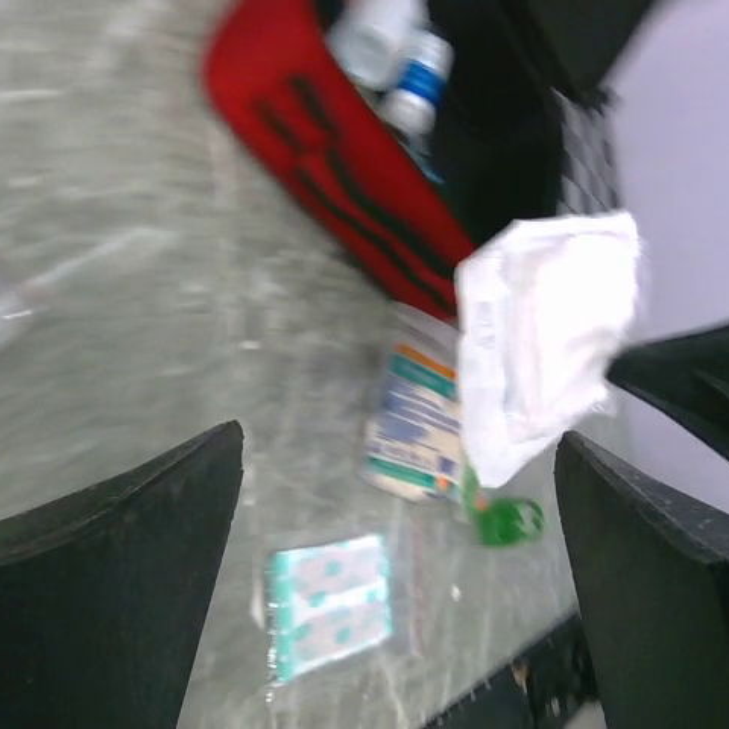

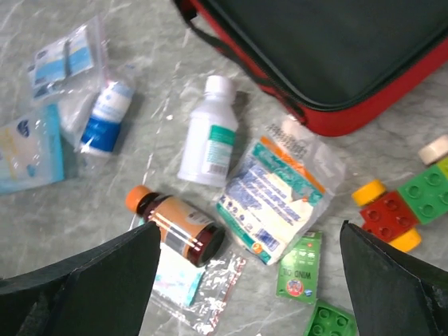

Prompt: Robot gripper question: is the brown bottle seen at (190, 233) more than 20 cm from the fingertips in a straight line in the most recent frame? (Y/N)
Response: N

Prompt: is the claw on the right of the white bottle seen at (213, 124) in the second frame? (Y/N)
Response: Y

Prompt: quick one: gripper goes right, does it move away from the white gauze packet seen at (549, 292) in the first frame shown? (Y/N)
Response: N

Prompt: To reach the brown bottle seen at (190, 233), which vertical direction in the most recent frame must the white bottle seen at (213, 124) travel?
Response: down

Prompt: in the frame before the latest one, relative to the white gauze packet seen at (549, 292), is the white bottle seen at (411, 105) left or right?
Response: left

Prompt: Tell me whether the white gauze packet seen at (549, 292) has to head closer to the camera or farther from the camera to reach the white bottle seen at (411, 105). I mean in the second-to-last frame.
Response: farther

